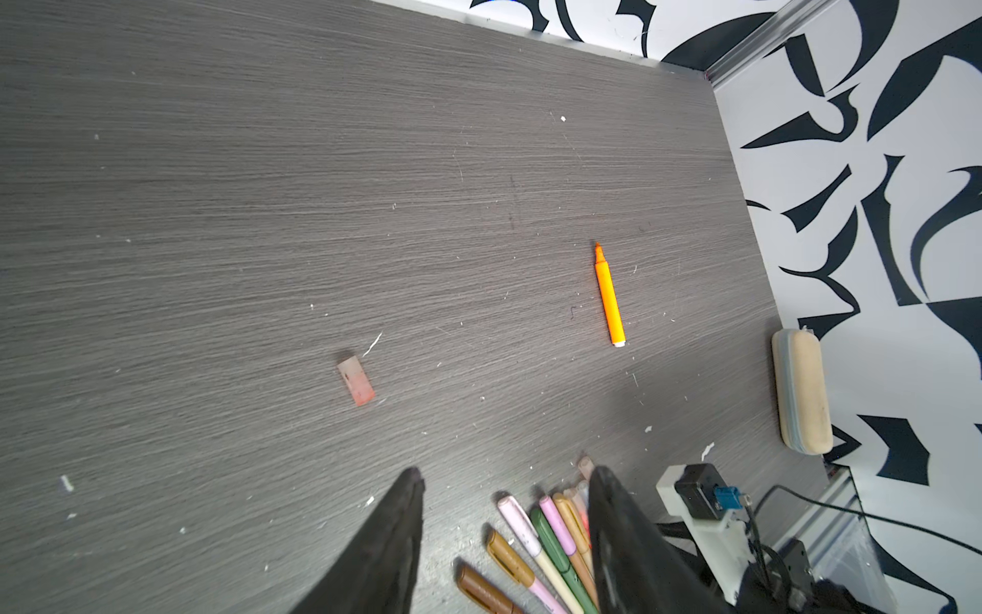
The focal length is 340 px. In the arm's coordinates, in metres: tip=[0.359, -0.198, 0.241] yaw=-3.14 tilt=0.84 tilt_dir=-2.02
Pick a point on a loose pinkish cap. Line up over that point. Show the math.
Loose pinkish cap: pixel (356, 380)
Where the gripper would land: (381, 428)
Offset right in the image ~ -0.025 m
Offset up in the image ~ 0.035 m
Image right, in the arm's axes = (cos(yaw), sin(yaw)) = (cos(-3.14), sin(-3.14)) = (-1.000, -0.002)
Image up, in the arm's axes = (-sin(yaw), cos(yaw)) = (0.002, -1.000)
Move = offset right * image right + offset up * image up = -0.025 * (-1.000, -0.002) + 0.035 * (0.002, -1.000) = (0.025, -0.035) m
Target = tip + move = (0.359, -0.198) + (0.025, -0.035) = (0.384, -0.233) m
Length of the move = sqrt(0.025**2 + (-0.035)**2) = 0.043 m
Lined up before moving (within 0.02 m)? 0.043 >= 0.02, so no
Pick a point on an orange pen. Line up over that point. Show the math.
Orange pen: pixel (609, 297)
Where the gripper would land: (381, 428)
Offset right in the image ~ 0.251 m
Offset up in the image ~ 0.132 m
Image right, in the arm's axes = (cos(yaw), sin(yaw)) = (cos(-3.14), sin(-3.14)) = (-1.000, -0.002)
Image up, in the arm's axes = (-sin(yaw), cos(yaw)) = (0.002, -1.000)
Move = offset right * image right + offset up * image up = 0.251 * (-1.000, -0.002) + 0.132 * (0.002, -1.000) = (-0.251, -0.133) m
Target = tip + move = (0.359, -0.198) + (-0.251, -0.133) = (0.108, -0.331) m
Length of the move = sqrt((-0.251)**2 + (-0.133)**2) = 0.284 m
Lined up before moving (within 0.02 m)? 0.284 >= 0.02, so no
